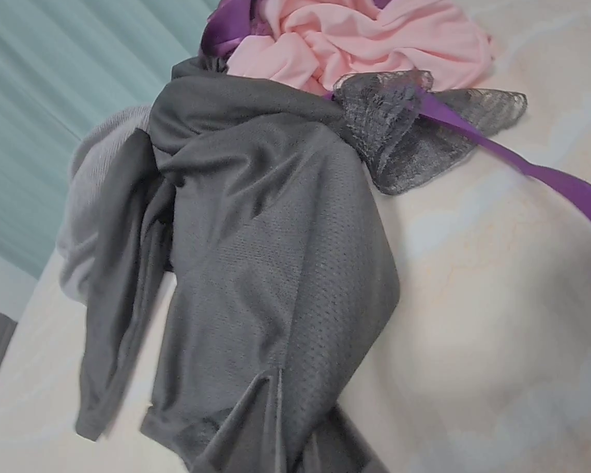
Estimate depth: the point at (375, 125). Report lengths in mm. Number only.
123
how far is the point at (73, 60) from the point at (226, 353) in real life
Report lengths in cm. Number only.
163.5
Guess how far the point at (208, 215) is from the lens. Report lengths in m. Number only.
0.148
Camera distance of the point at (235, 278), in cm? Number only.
11.5
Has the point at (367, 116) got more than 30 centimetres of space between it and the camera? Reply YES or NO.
NO.
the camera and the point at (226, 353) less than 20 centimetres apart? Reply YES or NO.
YES.
